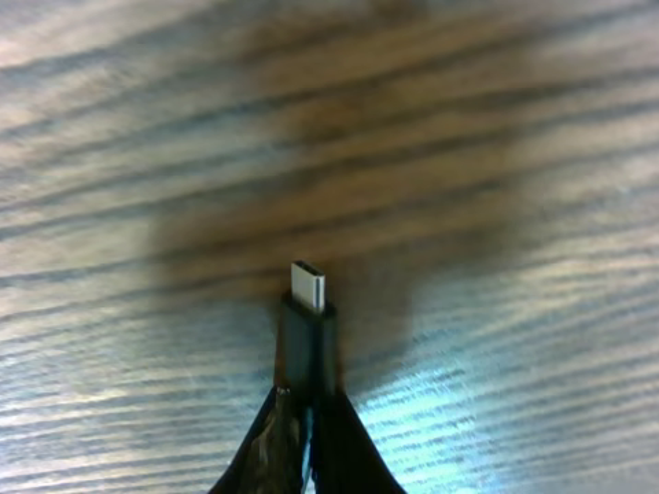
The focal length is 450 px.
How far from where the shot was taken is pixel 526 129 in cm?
7.2

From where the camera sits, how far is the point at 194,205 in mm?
79

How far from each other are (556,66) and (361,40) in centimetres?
3.0

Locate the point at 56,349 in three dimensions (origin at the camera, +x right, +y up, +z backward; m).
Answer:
(-0.059, -0.022, -0.094)

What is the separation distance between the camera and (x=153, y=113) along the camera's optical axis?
0.073m

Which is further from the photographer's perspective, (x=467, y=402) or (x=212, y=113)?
(x=467, y=402)

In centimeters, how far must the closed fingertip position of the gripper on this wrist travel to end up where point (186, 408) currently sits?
3.0

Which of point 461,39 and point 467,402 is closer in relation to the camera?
point 461,39

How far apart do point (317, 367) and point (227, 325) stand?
20mm

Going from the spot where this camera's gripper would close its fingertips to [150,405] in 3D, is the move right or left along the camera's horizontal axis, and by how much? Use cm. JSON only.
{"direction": "left", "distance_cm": 3.8}

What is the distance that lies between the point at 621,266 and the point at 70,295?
0.346ft

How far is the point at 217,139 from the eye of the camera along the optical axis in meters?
0.074

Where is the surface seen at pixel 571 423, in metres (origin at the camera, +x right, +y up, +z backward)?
(0.052, -0.038, -0.096)

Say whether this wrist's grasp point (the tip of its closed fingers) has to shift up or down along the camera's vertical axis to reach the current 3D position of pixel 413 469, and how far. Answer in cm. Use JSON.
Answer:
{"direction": "down", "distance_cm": 1.8}

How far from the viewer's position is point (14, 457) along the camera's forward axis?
0.356 feet

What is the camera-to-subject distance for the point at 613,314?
0.085 metres

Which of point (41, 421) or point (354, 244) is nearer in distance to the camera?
point (354, 244)

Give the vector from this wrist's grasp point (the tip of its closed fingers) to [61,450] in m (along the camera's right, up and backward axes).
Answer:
(-0.064, -0.016, -0.012)

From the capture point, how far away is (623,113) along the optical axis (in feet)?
0.230

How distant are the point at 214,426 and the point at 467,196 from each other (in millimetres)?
75

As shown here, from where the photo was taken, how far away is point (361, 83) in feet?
0.229

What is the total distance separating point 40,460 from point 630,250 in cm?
13.9

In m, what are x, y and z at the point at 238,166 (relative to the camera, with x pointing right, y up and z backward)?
(-0.016, 0.014, -0.076)

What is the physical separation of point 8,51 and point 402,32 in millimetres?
63

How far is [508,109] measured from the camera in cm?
7.1
